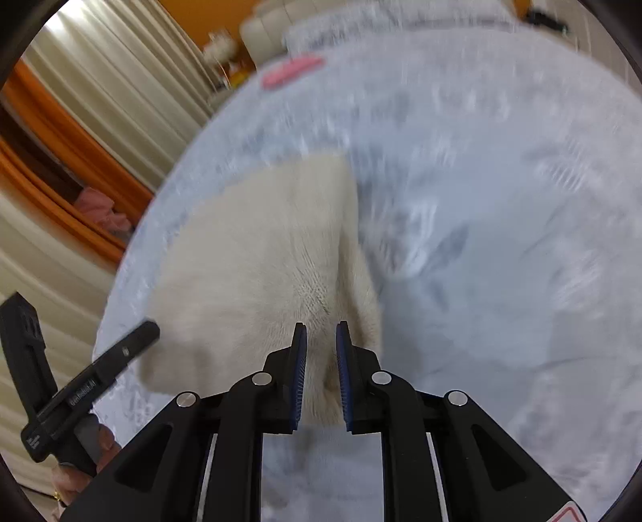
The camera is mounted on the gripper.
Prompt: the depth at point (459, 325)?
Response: 0.147 m

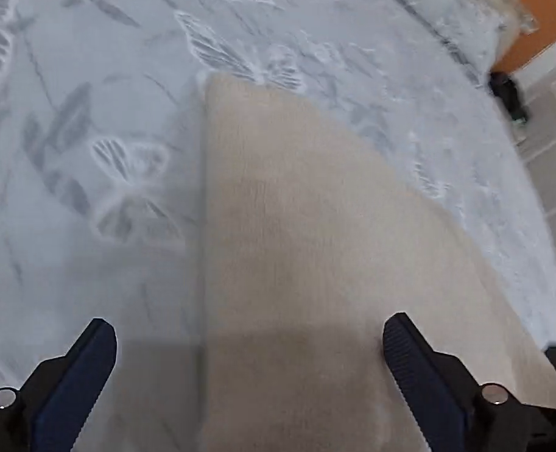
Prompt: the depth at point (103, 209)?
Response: 0.169 m

